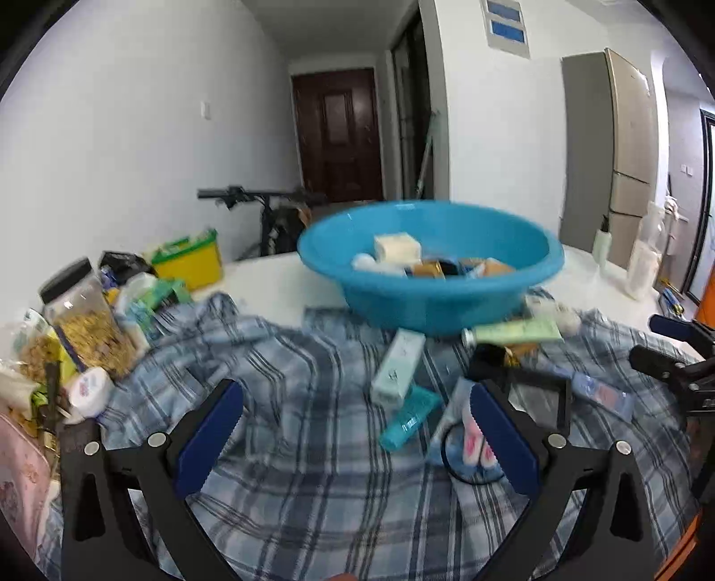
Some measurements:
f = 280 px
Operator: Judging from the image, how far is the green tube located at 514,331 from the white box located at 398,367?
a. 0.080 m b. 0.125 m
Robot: b
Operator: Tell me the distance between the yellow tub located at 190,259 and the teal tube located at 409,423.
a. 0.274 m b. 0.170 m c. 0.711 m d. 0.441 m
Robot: d
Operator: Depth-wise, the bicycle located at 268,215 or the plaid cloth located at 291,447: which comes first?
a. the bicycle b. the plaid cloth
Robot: b
